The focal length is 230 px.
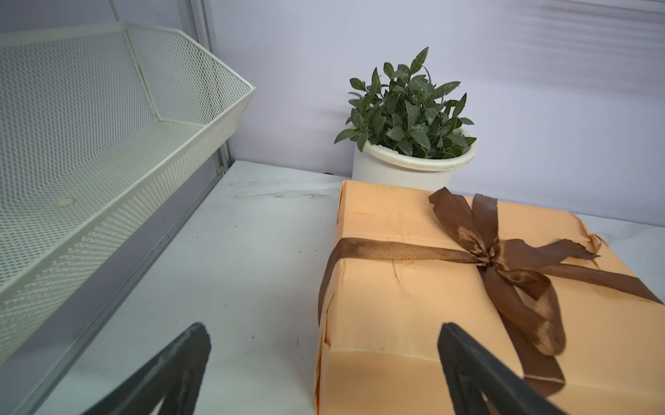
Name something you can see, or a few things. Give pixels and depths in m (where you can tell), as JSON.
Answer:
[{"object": "white two-tier mesh rack", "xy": [108, 144]}, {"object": "tied dark brown bow", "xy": [492, 258], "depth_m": 0.163}, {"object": "white plant pot", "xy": [406, 172], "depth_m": 0.272}, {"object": "large peach box", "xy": [414, 305], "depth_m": 0.141}]

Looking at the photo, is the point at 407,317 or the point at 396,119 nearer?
the point at 407,317

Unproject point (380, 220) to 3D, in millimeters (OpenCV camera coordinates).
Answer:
(45, 13, 197)

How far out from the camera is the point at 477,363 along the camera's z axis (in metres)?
0.076

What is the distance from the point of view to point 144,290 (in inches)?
10.98

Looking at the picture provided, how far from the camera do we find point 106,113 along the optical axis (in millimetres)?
226

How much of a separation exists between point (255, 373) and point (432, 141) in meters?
0.291

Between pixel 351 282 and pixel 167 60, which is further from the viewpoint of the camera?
pixel 167 60

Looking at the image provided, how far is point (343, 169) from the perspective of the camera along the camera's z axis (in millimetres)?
512

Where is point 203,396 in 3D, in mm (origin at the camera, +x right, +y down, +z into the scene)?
(-112, 163, 211)

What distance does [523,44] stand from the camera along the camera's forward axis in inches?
13.72

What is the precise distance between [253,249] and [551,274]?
1.029ft

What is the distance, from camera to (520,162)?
45.4 centimetres

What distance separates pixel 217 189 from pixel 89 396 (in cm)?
28.7

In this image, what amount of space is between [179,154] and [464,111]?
447 millimetres

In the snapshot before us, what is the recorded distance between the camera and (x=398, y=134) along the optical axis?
0.817 ft

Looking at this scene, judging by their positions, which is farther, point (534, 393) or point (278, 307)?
point (278, 307)

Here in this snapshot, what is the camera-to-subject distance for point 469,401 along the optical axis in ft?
0.271
